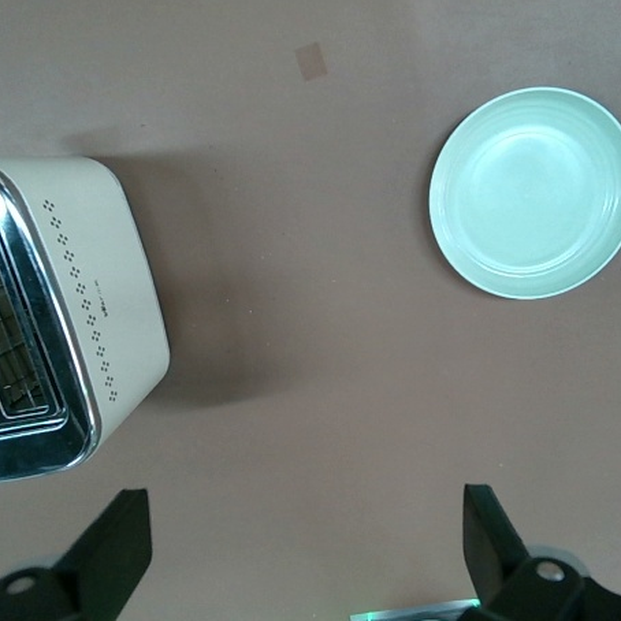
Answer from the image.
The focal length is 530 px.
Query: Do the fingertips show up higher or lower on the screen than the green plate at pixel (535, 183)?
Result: Lower
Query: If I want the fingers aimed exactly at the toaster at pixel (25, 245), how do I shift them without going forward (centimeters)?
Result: left: 21.4, up: 8.1
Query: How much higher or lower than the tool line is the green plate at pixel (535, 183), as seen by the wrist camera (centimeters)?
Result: up: 14.3
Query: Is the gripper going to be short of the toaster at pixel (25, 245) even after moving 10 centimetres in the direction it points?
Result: Yes
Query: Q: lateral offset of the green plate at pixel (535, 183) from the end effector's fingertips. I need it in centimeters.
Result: right: 19.7
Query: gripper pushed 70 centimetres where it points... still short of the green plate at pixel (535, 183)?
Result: No
